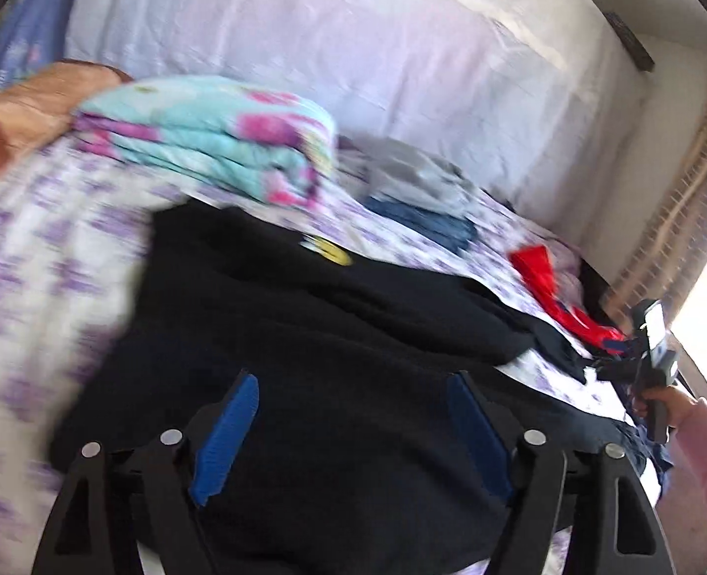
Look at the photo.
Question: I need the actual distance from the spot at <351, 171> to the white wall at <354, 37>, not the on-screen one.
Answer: about 36.3 cm

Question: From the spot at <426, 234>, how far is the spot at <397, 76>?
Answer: about 43.8 cm

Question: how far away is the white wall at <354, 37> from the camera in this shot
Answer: about 56.4 cm

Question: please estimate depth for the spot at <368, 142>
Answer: about 76.0 cm

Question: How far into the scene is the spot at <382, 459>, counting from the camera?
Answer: about 17.4 cm

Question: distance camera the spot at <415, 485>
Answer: about 16.9 cm

